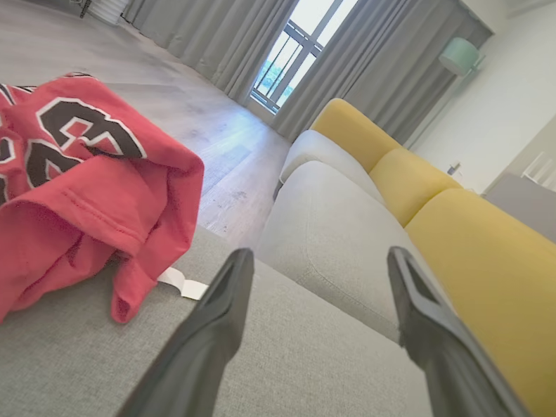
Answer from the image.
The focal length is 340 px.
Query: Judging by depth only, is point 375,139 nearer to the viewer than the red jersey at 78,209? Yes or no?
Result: No.
